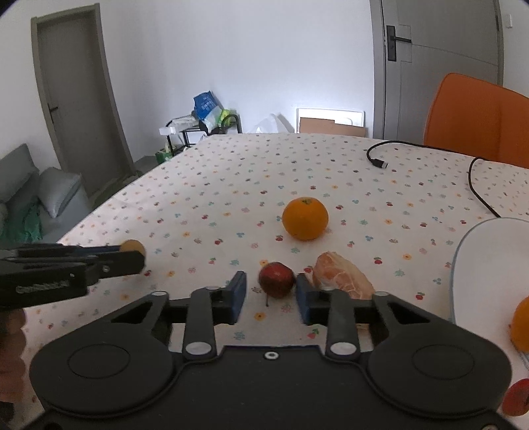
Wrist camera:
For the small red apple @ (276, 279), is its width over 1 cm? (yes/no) Yes.
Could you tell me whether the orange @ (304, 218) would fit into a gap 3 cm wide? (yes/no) No.
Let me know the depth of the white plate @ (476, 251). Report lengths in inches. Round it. About 5 in from the camera.
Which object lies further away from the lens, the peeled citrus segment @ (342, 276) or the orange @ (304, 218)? The orange, I'd say.
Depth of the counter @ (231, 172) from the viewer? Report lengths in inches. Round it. I'd say 14 in.
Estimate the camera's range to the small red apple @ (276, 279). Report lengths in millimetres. Its depth is about 159 mm.
